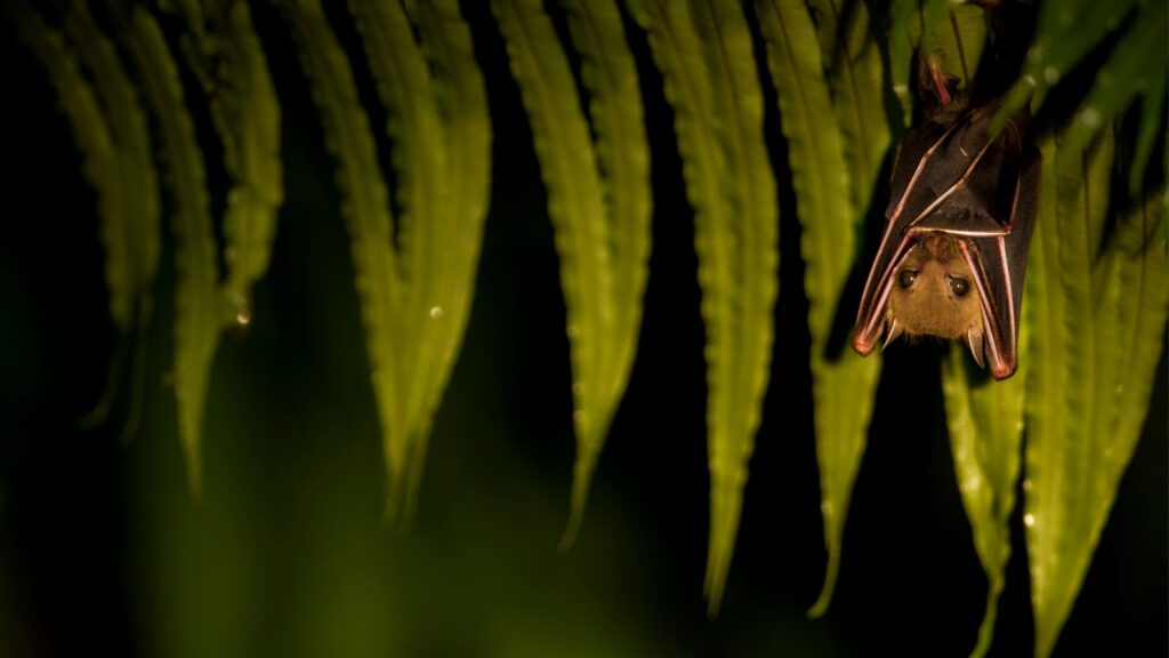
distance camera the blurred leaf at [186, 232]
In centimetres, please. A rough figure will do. approximately 68 cm
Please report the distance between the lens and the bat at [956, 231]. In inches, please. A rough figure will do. approximately 25 in
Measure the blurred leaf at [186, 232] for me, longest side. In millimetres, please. approximately 185 mm
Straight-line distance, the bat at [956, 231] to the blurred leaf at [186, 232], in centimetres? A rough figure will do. approximately 29 cm
